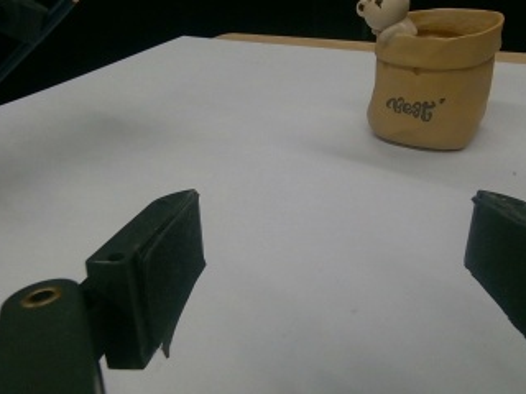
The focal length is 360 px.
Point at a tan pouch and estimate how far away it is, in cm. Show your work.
Pixel: (433, 77)
Endpoints: (377, 69), (490, 83)
Size in the image = √((490 − 377)² + (83 − 69)²) = 114 px
Actual size ≈ 7.1 cm
Depth = focal length × actual size ÷ size in the image = 360 × 7.1 ÷ 114 = 22.4 cm
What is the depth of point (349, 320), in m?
0.158
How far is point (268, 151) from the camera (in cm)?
28.2
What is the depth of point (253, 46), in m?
0.528
